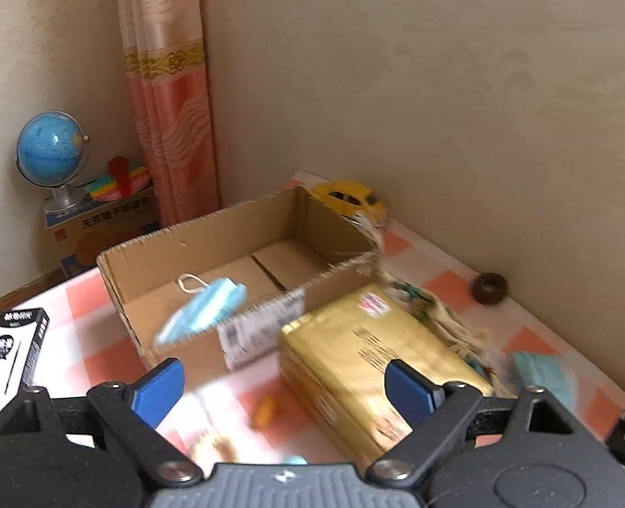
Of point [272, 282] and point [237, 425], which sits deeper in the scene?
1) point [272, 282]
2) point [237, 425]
1
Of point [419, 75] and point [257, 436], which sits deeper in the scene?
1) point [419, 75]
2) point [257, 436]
1
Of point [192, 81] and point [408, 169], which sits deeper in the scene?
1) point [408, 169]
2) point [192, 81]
2
